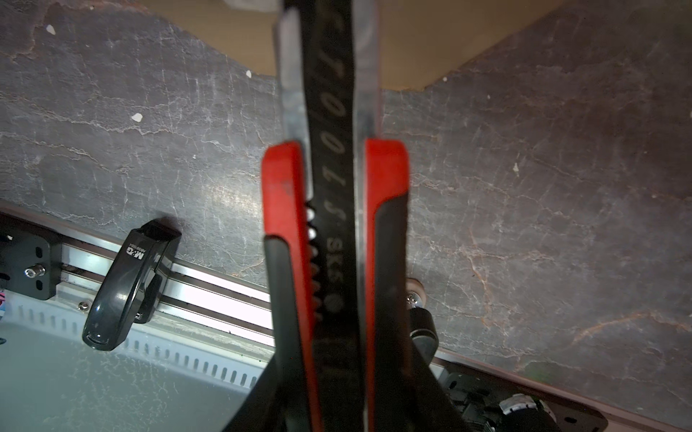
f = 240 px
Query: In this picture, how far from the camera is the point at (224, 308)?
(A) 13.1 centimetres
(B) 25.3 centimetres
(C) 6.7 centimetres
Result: B
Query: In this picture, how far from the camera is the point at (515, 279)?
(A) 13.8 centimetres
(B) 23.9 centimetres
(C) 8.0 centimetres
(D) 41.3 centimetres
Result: B
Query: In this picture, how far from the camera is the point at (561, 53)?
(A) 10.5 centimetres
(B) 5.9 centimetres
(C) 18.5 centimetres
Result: C
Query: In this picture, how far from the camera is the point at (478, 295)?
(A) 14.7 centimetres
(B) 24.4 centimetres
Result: B
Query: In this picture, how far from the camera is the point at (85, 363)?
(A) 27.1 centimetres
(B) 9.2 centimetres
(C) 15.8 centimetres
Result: A
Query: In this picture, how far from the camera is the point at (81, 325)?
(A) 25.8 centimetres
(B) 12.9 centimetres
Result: A
